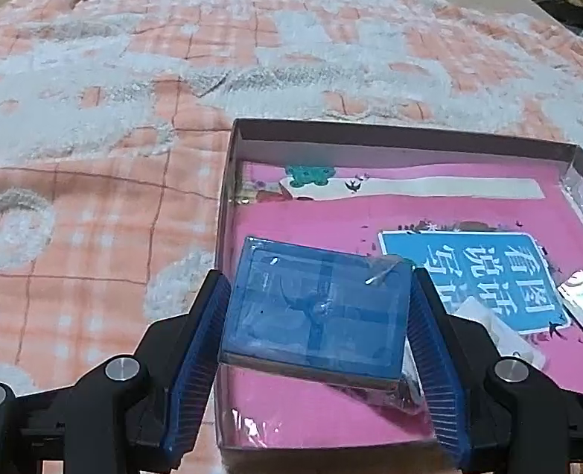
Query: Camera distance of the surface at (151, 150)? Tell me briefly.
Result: 332 millimetres or so.
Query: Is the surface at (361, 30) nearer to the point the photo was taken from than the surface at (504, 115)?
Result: No.
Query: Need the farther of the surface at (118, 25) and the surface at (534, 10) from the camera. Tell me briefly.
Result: It would be the surface at (534, 10).
